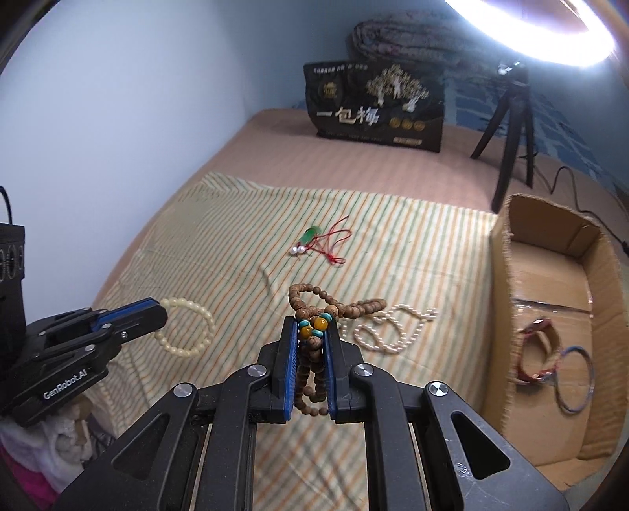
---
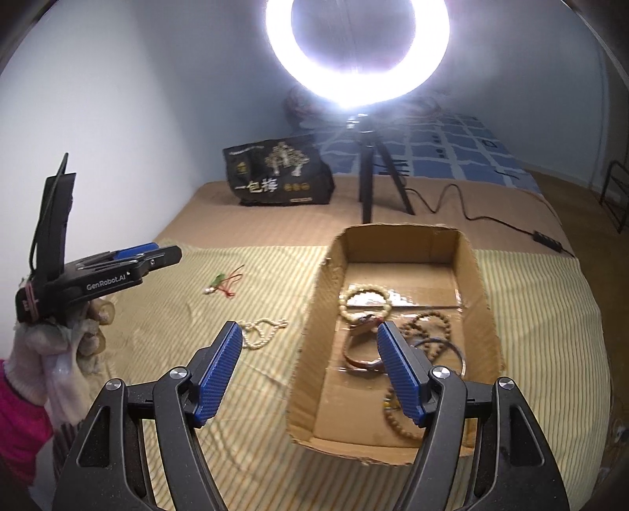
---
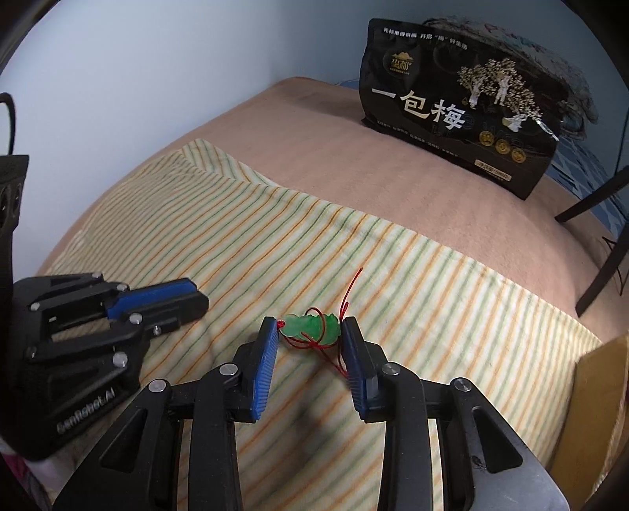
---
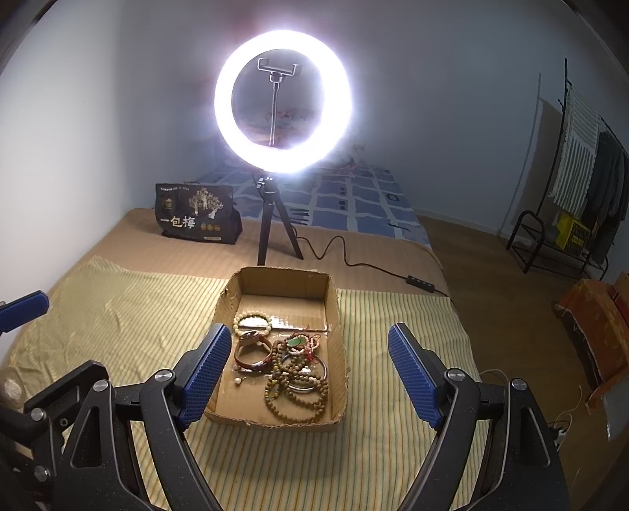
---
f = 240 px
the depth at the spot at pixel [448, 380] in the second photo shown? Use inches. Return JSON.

{"answer_in": 2.6}

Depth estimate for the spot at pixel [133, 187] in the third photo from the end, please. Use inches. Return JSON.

{"answer_in": 18.9}

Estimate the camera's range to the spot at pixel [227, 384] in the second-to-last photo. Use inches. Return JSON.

{"answer_in": 2.8}

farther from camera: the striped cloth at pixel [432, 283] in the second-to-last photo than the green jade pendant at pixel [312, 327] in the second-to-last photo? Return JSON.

{"answer": true}

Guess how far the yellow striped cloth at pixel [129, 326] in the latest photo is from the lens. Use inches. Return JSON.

{"answer_in": 13.2}

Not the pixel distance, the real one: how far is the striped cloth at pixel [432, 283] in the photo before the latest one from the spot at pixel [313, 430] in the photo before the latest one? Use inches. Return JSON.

{"answer_in": 4.3}

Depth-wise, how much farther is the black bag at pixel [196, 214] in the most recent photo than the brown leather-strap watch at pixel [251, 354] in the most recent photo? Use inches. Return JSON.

{"answer_in": 8.1}

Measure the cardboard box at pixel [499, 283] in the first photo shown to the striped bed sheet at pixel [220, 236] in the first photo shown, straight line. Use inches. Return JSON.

{"answer_in": 12.7}

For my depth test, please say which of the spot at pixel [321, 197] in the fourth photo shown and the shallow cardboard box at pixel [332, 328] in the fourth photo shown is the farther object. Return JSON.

{"answer": "spot at pixel [321, 197] in the fourth photo shown"}

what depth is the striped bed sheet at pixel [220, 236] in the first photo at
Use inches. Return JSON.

{"answer_in": 12.0}

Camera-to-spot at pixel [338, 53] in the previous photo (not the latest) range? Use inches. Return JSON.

{"answer_in": 16.3}

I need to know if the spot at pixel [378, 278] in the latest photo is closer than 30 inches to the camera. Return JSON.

{"answer": true}

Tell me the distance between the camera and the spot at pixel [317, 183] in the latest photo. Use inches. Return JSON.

{"answer_in": 41.0}

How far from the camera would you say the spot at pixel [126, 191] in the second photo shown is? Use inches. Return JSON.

{"answer_in": 18.3}

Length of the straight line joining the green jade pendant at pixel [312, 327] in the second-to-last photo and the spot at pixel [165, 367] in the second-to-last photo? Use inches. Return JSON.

{"answer_in": 3.7}

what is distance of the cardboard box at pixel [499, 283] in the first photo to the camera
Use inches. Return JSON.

{"answer_in": 6.4}

